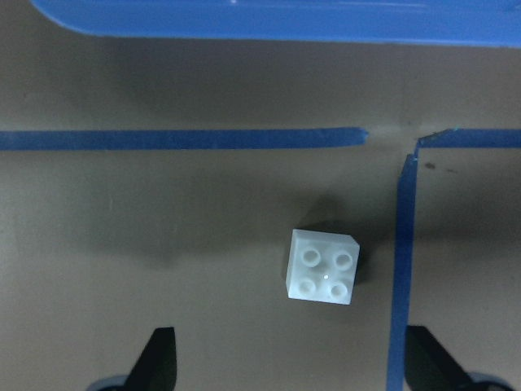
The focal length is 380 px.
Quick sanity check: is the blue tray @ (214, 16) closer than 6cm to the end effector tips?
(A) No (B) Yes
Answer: A
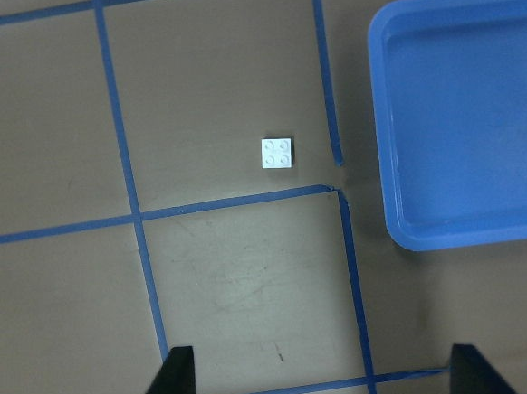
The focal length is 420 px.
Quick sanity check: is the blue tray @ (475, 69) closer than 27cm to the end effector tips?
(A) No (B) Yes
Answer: A
